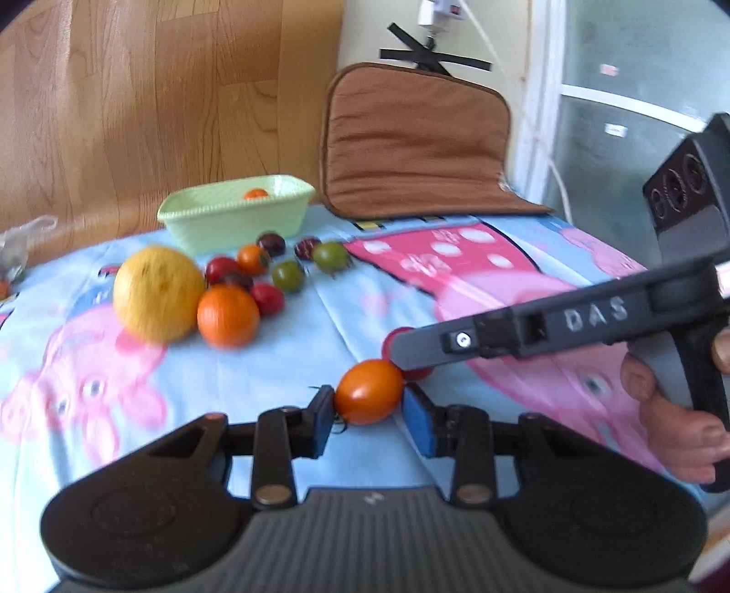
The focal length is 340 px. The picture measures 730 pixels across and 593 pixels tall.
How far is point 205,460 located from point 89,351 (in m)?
0.21

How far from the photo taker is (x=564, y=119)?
1.679 feet

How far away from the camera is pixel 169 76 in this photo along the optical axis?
0.31 meters

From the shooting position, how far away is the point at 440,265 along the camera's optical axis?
0.31 m

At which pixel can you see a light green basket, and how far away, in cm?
[237, 214], 30.1 cm

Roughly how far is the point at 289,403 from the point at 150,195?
1.440 feet

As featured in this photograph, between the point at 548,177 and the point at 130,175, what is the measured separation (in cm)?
75.0

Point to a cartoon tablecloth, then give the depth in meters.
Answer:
(456, 256), 0.328 meters

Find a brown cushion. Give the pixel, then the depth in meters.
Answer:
(414, 142), 0.514 meters

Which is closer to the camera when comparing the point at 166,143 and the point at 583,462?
the point at 583,462

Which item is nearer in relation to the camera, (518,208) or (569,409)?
(569,409)

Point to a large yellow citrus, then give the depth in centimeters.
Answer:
(157, 294), 17.6 centimeters

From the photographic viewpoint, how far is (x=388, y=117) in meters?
0.47

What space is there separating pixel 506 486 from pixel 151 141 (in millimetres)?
548

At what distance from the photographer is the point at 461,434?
87 millimetres

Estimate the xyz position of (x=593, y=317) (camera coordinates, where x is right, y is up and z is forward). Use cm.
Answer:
(7.6, -0.1, 9.9)

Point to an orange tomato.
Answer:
(256, 192)

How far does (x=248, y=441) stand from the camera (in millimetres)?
88

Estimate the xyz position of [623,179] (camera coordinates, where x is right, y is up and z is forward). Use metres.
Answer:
(0.439, 0.236, 0.443)

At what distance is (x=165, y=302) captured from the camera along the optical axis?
0.18 metres

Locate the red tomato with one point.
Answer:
(416, 373)

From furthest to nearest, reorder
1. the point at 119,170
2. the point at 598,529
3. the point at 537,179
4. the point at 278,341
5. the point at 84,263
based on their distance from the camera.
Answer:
the point at 537,179
the point at 119,170
the point at 84,263
the point at 278,341
the point at 598,529

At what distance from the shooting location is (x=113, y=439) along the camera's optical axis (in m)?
0.13
